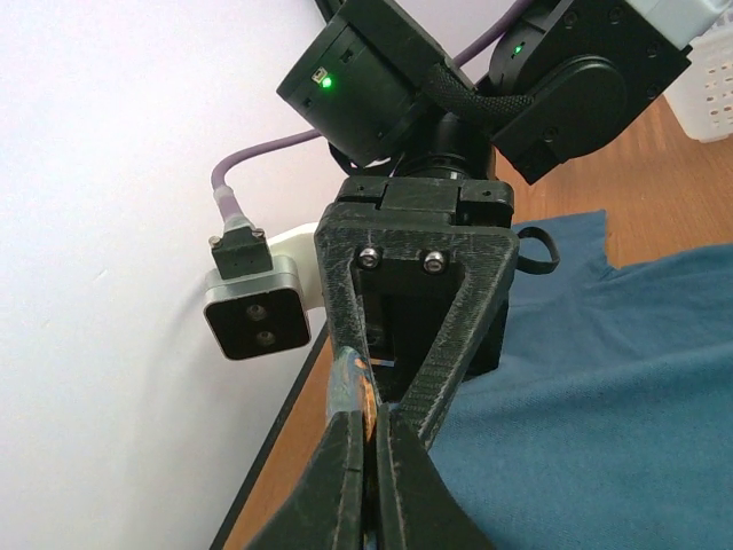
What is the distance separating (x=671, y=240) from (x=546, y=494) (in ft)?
0.717

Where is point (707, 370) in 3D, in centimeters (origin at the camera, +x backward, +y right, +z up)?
(-24.8, 19.3, -5.3)

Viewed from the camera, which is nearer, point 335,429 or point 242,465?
point 335,429

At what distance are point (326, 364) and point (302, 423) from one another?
0.218ft

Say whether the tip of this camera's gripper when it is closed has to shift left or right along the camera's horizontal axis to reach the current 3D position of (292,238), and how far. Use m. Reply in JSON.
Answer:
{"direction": "left", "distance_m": 0.032}

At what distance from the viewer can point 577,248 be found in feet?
1.235

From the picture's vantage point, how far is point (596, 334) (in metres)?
0.303

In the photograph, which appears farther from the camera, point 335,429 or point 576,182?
point 576,182

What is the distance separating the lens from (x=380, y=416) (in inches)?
3.54

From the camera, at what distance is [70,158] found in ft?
1.002

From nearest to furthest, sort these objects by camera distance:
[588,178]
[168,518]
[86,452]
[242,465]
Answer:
[86,452]
[168,518]
[242,465]
[588,178]

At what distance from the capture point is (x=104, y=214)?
12.59 inches

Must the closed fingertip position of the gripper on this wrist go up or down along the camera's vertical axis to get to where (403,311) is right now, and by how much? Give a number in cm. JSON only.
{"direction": "up", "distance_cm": 2.3}

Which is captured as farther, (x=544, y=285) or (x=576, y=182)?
(x=576, y=182)

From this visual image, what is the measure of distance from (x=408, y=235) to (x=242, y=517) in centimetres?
28.9

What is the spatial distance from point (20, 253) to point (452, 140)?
0.267 m

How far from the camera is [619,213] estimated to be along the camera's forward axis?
1.265ft

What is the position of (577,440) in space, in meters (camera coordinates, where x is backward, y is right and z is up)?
(-0.254, 0.123, -0.094)

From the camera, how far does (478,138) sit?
0.664 ft

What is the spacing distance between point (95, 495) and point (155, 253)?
0.171 m

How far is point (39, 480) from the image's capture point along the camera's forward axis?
0.870 ft

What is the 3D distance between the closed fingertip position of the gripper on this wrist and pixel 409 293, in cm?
6.5

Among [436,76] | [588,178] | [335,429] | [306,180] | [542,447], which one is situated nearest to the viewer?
[335,429]

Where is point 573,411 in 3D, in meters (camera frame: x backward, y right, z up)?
(-0.268, 0.127, -0.081)

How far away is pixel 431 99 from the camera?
0.201 metres

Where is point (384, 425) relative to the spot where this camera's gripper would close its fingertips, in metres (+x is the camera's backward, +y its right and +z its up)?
(0.009, 0.003, 0.006)

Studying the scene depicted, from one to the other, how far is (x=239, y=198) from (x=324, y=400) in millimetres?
206
